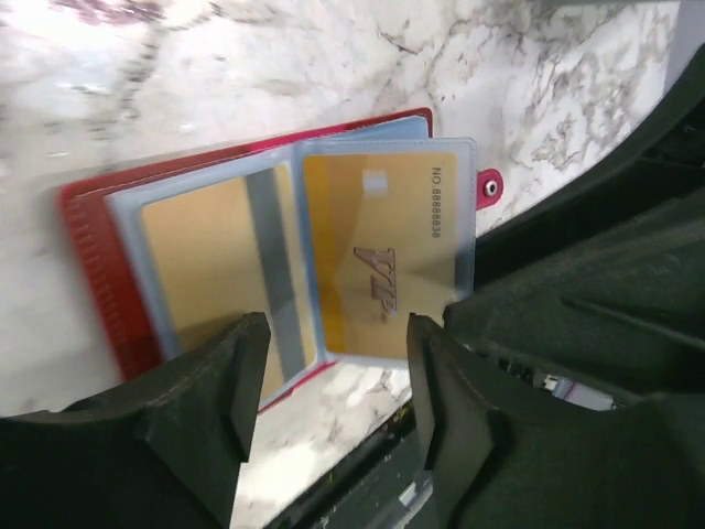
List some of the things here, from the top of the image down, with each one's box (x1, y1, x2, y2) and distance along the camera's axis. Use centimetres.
1. gold plastic card: [303, 150, 475, 359], 15.5 cm
2. gold plastic card: [141, 164, 316, 399], 13.9 cm

